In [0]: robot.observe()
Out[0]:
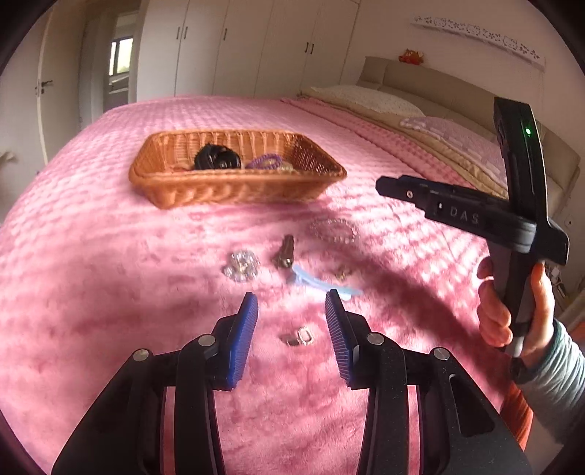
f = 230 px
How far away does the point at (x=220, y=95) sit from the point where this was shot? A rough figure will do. 1672 millimeters
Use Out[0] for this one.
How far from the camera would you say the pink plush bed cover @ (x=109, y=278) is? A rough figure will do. 161 millimeters
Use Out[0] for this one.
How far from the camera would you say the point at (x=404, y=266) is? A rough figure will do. 265 millimeters
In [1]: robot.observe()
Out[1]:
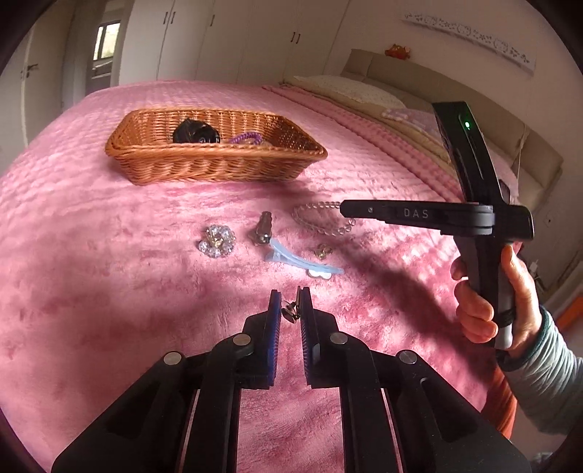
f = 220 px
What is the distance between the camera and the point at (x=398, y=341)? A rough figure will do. 170 millimeters
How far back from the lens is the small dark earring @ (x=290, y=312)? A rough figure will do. 127 millimeters
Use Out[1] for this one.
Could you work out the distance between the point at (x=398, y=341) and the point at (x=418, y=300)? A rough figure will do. 69 millimeters
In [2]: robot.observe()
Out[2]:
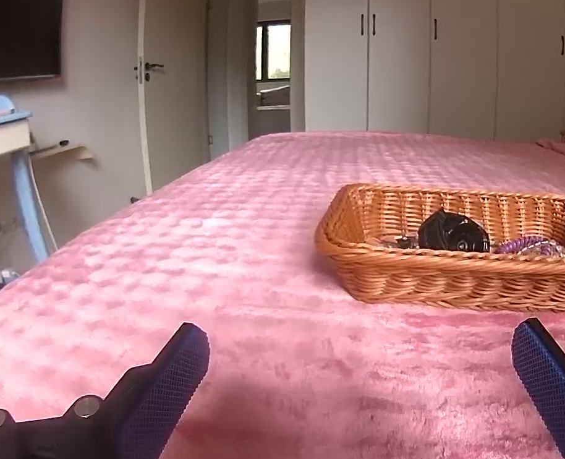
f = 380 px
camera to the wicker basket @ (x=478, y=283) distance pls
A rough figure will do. 262 millimeters
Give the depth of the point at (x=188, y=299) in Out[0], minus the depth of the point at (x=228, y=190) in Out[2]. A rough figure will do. -495 millimeters
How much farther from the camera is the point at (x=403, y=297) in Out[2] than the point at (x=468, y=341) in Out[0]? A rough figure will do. 108 millimeters
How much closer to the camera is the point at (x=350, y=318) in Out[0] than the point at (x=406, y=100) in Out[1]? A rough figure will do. 1132 millimeters
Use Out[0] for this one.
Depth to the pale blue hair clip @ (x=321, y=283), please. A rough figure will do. 214 millimeters
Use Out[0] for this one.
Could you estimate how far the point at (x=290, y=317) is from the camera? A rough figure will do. 182 millimeters
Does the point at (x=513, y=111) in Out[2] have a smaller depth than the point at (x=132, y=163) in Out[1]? No
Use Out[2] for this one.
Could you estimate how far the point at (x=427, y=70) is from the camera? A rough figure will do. 1901 millimeters
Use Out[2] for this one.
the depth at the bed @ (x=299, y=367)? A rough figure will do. 236 millimeters
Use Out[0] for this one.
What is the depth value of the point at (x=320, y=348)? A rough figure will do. 165 millimeters
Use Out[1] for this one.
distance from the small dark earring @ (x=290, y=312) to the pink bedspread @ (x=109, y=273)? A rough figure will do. 147 millimeters
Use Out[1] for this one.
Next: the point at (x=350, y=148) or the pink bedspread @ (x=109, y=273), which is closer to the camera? The pink bedspread @ (x=109, y=273)
